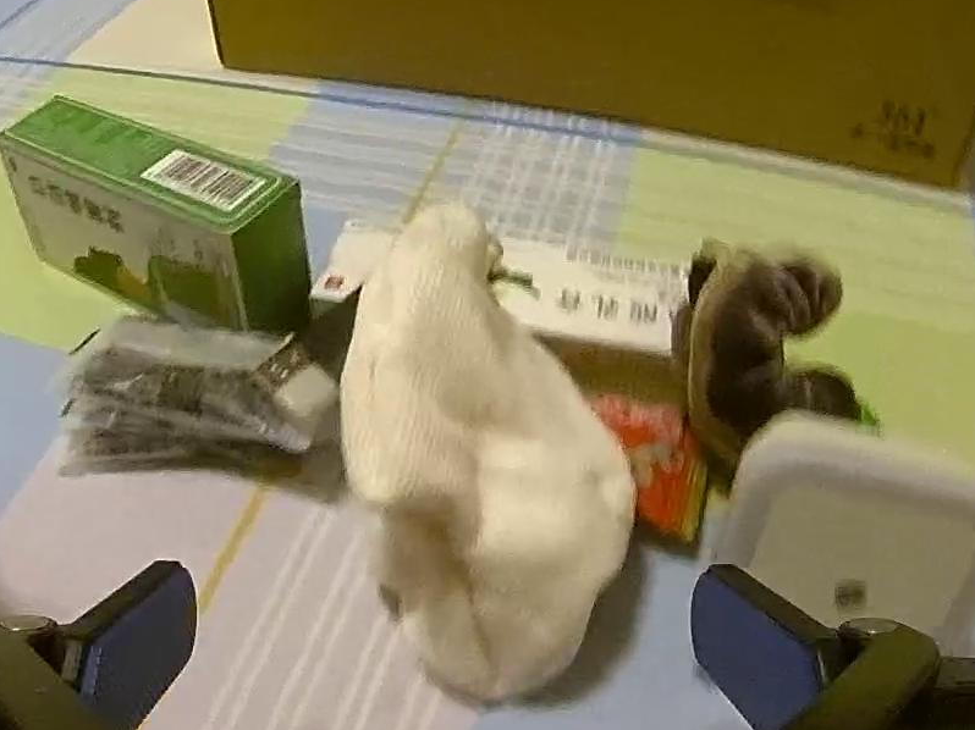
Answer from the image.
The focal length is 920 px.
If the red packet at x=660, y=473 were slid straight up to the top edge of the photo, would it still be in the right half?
yes
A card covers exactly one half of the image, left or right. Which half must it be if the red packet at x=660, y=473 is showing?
left
